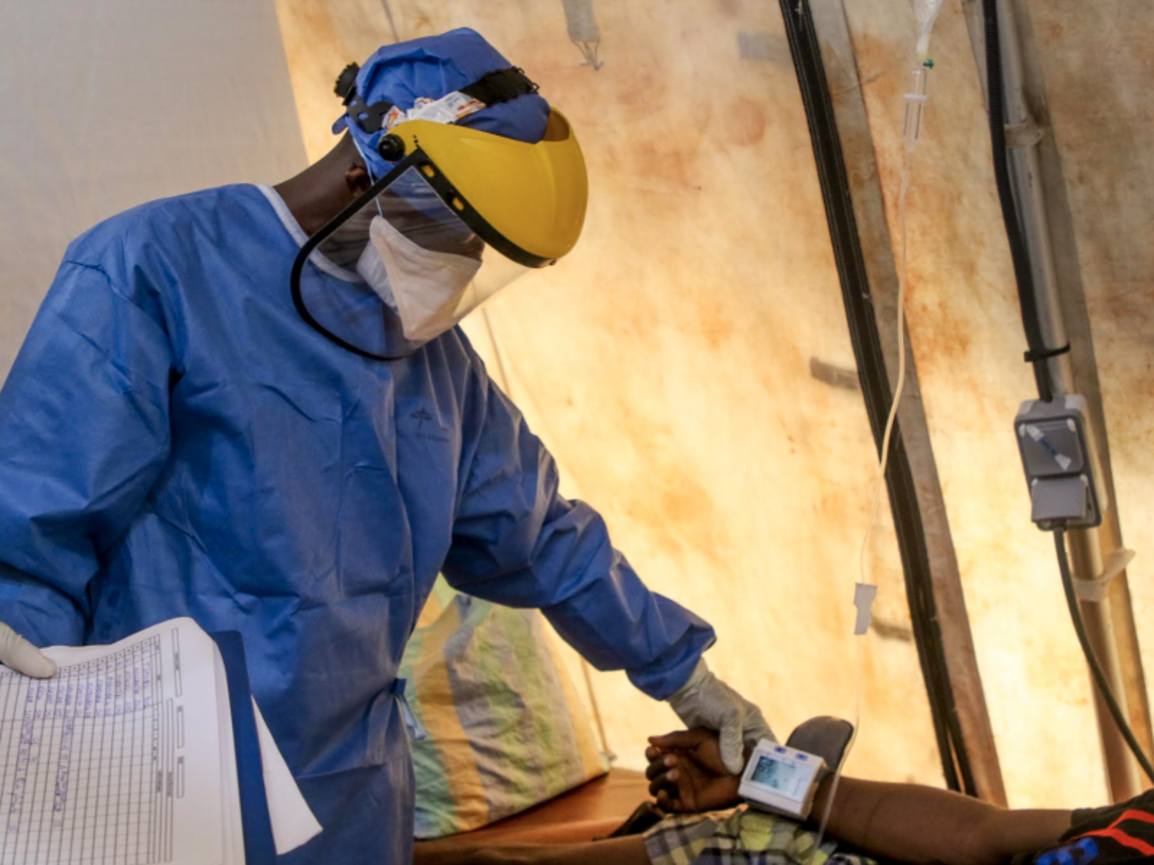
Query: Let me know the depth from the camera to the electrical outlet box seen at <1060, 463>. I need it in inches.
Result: Looks like 78.4 in.
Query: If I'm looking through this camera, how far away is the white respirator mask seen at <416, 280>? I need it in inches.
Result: Roughly 71.8 in.
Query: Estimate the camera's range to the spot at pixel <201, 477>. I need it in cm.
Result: Around 179.8 cm.
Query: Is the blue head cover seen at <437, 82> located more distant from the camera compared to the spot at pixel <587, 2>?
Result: No.
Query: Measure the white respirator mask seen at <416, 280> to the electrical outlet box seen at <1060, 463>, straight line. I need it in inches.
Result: Somewhere around 30.9 in.
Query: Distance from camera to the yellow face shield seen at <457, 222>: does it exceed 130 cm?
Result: Yes.
